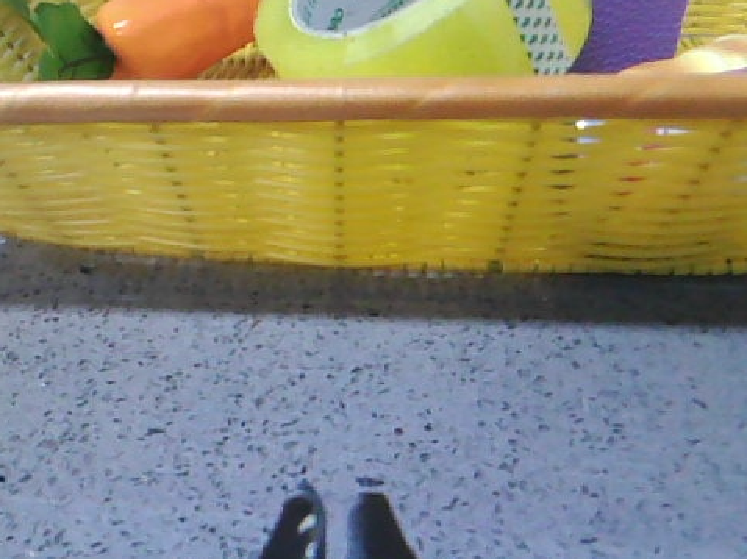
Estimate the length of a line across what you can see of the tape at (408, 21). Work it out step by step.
True size: about 11.6 cm
Opposite edges: (255, 30), (588, 30)
Size in pixels = 588 - 255 = 333 px
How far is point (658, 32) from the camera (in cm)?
31.0
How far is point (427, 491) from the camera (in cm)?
17.9
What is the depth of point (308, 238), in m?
0.228
